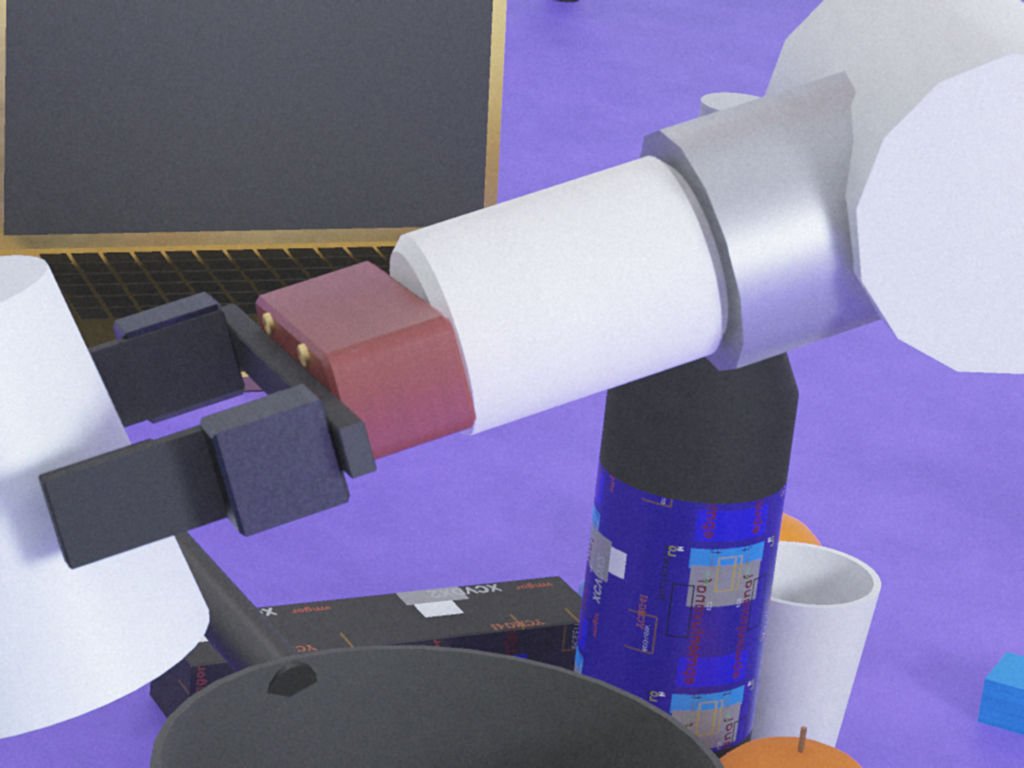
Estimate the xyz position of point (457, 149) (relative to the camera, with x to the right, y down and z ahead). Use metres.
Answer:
(-0.034, -0.145, 1.914)

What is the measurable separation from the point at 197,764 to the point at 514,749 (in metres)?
0.125

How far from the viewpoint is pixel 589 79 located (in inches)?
93.08

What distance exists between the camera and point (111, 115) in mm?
1831

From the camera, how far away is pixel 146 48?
1.830 m

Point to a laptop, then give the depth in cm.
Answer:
(237, 141), 186.3 cm

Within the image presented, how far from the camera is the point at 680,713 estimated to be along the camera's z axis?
1.241 m

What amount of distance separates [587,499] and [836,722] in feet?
0.980

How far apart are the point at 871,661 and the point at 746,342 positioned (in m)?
0.767

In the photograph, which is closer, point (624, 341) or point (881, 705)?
point (624, 341)

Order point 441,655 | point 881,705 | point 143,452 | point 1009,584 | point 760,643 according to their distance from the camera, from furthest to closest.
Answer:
point 1009,584 > point 881,705 > point 760,643 > point 441,655 > point 143,452

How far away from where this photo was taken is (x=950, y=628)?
148.5cm

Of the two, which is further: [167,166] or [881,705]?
[167,166]

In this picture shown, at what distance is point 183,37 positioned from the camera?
1836 millimetres

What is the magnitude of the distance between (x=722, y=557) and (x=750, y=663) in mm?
56

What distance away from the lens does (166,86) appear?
72.41 inches

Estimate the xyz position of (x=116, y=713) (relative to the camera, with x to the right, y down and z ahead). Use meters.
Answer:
(-0.168, 0.140, 1.319)

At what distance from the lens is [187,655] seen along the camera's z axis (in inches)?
50.89
